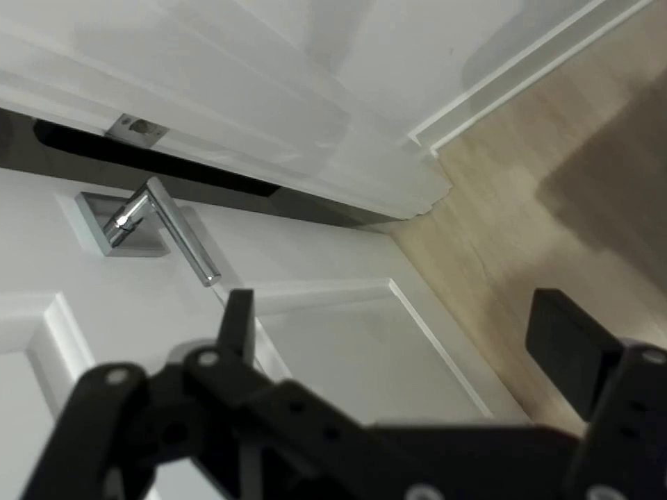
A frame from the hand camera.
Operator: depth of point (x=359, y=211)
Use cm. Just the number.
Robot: 135.4
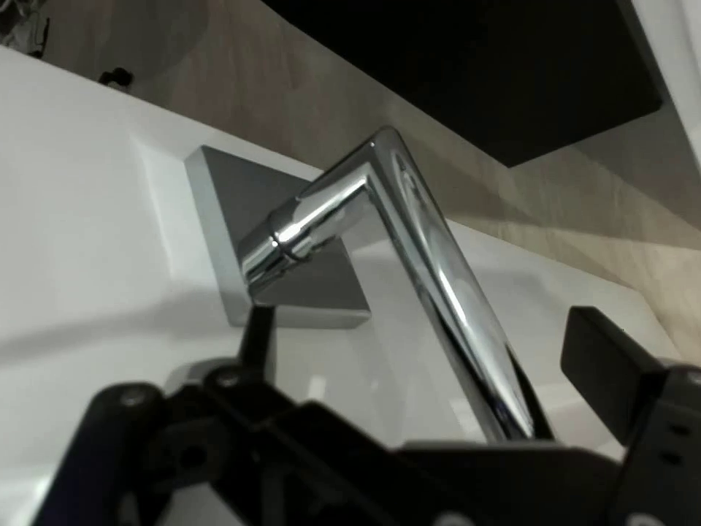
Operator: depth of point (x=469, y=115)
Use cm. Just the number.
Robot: 86.6
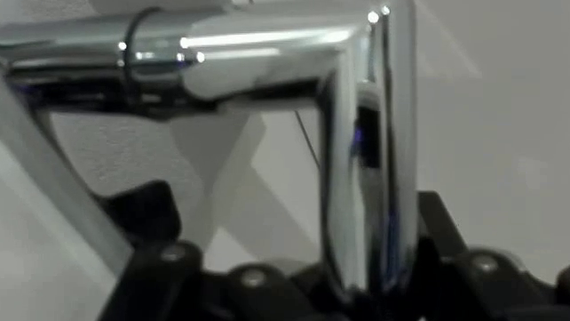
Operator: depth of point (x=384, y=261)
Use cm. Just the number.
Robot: 12.2
